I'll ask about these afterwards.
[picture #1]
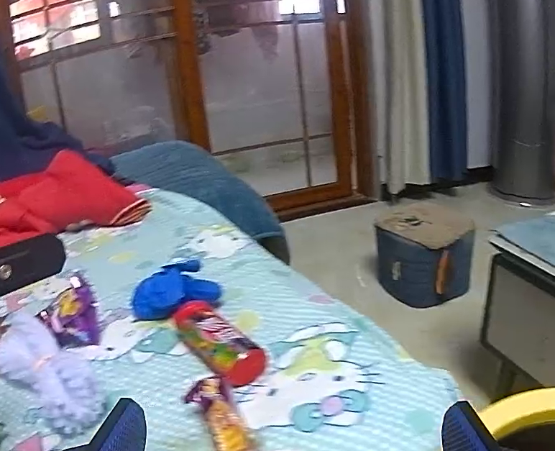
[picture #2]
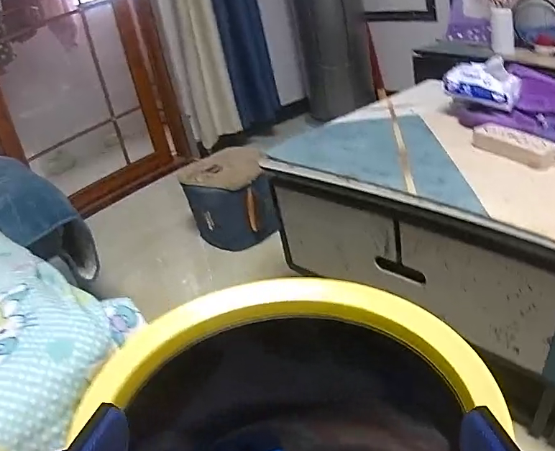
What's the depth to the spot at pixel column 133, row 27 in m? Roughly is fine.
2.0 m.
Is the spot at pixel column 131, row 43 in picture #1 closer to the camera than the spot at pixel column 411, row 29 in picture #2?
Yes.
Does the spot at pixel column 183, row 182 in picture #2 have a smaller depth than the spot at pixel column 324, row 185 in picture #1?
Yes.
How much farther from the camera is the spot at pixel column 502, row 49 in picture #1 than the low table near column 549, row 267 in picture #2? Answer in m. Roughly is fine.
1.5 m.
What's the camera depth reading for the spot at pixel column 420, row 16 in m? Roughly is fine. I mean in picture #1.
1.8 m.
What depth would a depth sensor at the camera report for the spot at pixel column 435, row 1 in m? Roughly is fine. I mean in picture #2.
1.9 m.
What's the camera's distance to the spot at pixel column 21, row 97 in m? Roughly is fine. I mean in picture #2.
1.7 m.
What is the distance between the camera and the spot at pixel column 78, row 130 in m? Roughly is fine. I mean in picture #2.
2.0 m.
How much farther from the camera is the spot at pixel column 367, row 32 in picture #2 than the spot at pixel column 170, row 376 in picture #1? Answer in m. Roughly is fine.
1.9 m.
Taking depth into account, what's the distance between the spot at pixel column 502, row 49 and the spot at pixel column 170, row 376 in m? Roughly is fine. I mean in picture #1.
2.3 m.
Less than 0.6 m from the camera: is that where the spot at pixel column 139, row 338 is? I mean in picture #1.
Yes.
